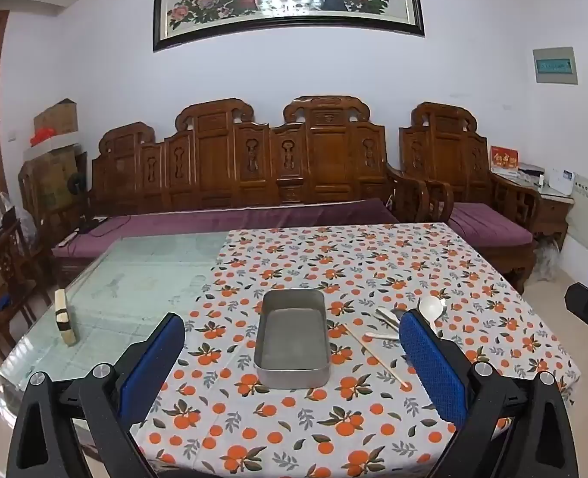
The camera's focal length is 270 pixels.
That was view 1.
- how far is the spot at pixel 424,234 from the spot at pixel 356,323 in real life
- 52.5 cm
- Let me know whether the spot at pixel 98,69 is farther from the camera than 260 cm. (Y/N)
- N
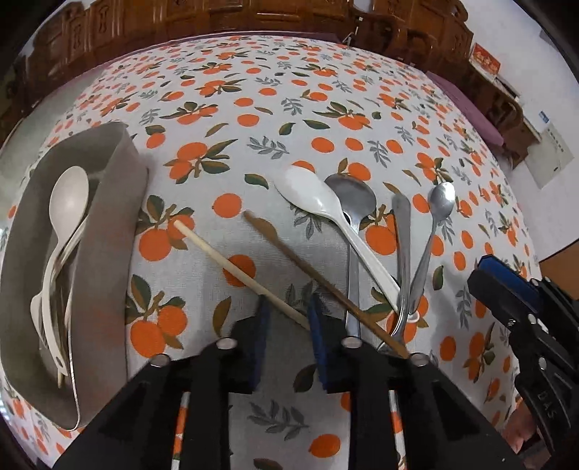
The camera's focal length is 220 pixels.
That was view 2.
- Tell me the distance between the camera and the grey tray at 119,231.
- 11.6 cm
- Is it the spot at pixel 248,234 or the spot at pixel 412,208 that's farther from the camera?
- The spot at pixel 412,208
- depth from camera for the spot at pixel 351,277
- 14.5 cm
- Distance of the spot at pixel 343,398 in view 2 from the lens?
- 11.4 cm
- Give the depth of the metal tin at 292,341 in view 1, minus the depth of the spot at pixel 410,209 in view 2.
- 30.8 cm
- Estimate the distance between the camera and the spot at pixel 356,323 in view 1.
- 51.8 cm
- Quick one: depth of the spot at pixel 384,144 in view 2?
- 20.7 cm
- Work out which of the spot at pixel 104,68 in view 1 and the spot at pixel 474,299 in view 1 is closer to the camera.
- The spot at pixel 474,299 in view 1
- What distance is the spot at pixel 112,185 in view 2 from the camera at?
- 10.2 cm
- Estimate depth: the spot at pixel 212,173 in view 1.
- 156.1 cm
